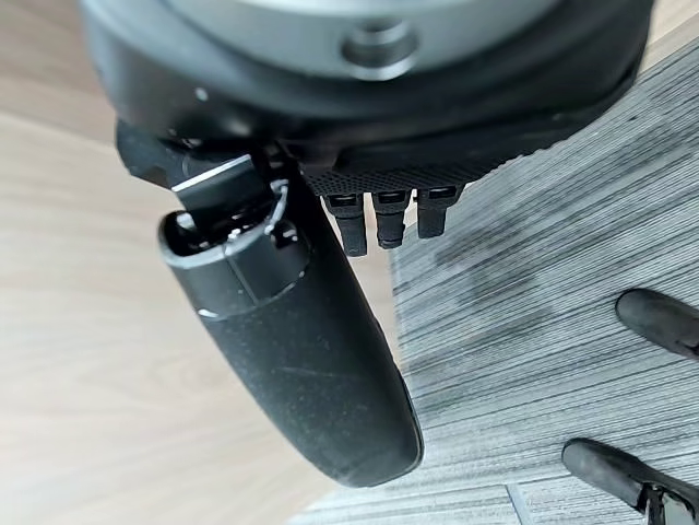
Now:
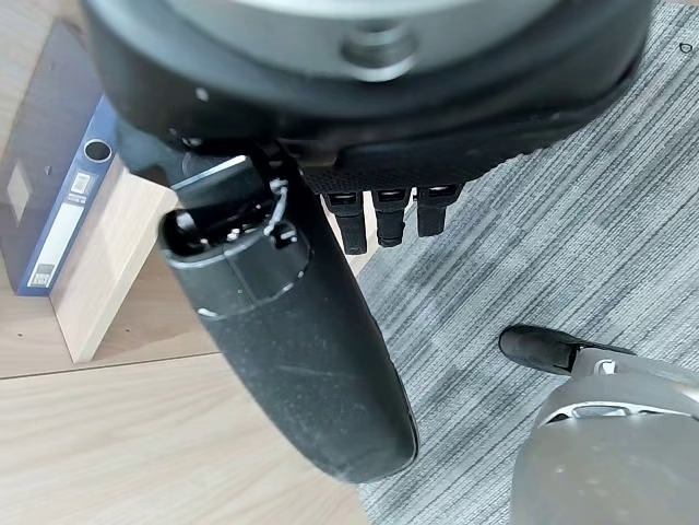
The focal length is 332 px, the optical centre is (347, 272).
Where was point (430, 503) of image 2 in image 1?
[469, 416]
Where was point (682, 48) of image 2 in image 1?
out of view
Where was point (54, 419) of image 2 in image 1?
hidden
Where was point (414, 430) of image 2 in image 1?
on the gripper
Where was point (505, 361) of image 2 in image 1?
[615, 319]
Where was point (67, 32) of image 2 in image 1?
out of view
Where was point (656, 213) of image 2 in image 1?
out of view
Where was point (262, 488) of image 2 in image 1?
hidden
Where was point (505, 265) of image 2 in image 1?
[670, 216]
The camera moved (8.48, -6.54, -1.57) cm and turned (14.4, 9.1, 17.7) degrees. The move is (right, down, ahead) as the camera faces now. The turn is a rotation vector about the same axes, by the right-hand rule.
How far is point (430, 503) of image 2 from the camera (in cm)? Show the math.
Same point in image 1: (469, 416)
Lens distortion: small
With the camera's turn undone = (469, 416) rotated by (-14.4, -9.1, -17.7) degrees = (478, 473)
Parallax in x = 478 - 430 = 48 px
Pixels from centre = 478 - 347 = 131 px
Depth = (focal length * move right - pixels from centre * move ahead) / parallax = (332 * 8.48 - 131 * (-1.57)) / 48 = (2815.36 - (-205.67)) / 48 = 3021.03 / 48 = 62.9 cm
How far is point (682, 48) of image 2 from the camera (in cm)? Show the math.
Same point in image 1: out of view, so can't triangulate
Depth ~ 48.7 cm
